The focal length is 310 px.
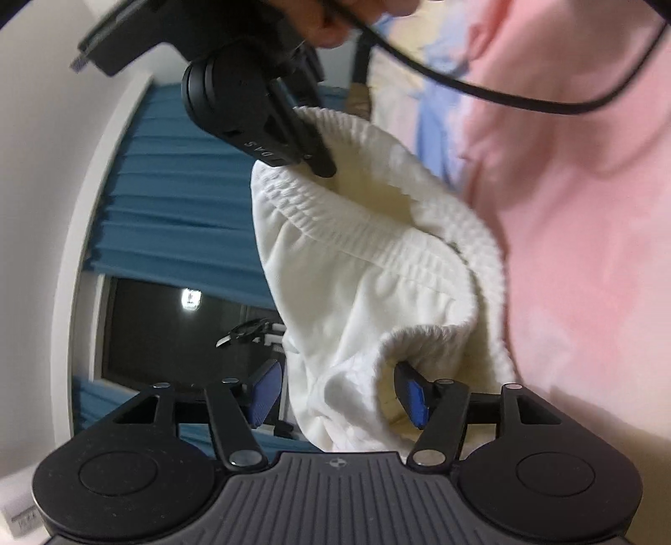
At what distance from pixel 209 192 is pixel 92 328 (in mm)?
1381

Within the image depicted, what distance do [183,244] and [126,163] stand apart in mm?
864

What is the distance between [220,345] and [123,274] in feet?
3.548

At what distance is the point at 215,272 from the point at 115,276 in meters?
0.807

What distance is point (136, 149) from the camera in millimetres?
1765

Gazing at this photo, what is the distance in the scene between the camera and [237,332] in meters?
1.363

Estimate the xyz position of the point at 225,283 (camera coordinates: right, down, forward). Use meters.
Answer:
(-0.699, -0.031, 1.805)

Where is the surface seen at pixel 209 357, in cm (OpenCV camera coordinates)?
(-89.9, 46.7, 197.6)

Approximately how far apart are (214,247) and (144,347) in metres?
0.959

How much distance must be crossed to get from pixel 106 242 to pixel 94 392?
1.152 m

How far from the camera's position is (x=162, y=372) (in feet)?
6.402

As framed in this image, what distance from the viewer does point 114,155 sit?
176.3 centimetres

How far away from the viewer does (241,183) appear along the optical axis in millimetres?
1818

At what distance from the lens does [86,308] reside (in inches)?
70.59

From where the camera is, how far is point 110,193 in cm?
175.2

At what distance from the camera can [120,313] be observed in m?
1.923

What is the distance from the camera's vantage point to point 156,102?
1.782 m

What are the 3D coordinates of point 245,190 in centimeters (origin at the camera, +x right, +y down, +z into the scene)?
(-59.6, -60.9, 182.3)
